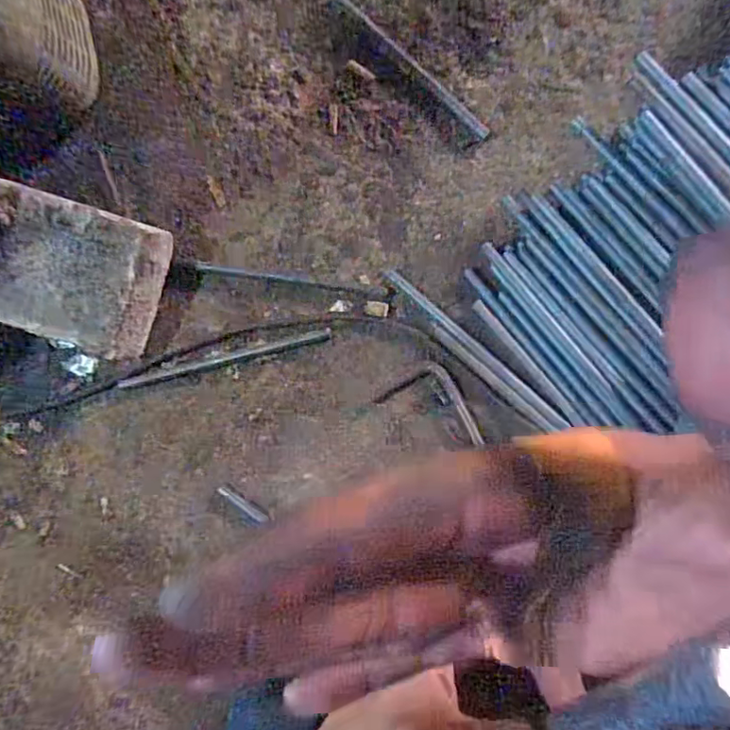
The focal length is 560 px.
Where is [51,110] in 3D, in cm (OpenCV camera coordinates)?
(-45.3, -36.8, 90.8)

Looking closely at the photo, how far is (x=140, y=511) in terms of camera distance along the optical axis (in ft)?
2.93

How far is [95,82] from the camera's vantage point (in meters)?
0.94

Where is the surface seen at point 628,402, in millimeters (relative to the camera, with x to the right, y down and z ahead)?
(329, 47, 669)

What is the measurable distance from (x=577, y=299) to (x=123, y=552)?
77.9cm

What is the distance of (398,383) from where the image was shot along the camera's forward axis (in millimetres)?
801

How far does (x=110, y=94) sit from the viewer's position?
0.93m

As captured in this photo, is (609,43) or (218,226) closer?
(609,43)

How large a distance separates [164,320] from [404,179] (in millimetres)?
416

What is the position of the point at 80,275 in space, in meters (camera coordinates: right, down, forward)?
(-0.391, -0.121, 0.841)

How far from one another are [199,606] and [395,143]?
29.72 inches

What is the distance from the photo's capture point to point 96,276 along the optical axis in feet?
2.74

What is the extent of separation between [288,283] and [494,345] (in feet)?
1.03

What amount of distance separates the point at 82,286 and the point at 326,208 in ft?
1.18

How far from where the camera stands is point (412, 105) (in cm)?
84.2

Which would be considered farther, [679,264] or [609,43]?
[609,43]

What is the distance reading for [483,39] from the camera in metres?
0.82

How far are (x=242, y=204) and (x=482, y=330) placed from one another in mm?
409

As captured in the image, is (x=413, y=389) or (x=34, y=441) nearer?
(x=413, y=389)

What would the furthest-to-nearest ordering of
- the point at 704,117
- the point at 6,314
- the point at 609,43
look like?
the point at 6,314 > the point at 609,43 > the point at 704,117

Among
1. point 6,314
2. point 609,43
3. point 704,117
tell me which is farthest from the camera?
point 6,314

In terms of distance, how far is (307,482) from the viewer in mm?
837

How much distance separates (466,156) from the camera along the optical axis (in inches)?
31.59
